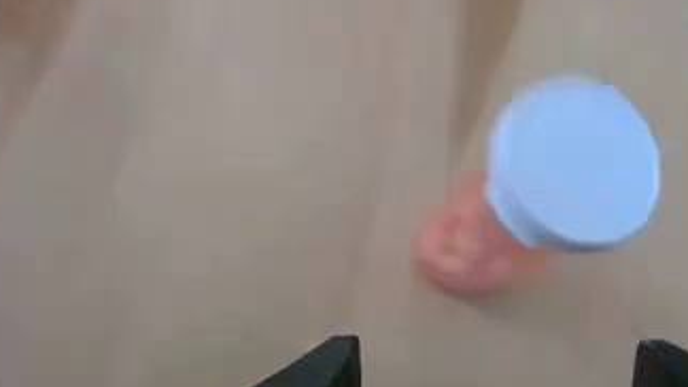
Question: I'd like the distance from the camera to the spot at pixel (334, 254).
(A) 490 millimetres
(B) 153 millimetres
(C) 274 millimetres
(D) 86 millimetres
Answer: B

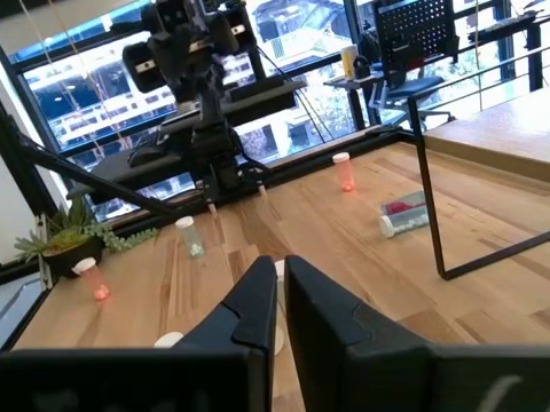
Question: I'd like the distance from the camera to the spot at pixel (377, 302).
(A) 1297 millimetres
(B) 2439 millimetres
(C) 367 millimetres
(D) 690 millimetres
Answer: C

